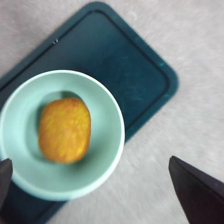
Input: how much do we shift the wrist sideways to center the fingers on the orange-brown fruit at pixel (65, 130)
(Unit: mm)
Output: left: 28
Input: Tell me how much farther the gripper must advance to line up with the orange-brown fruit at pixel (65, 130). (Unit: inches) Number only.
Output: 3.6
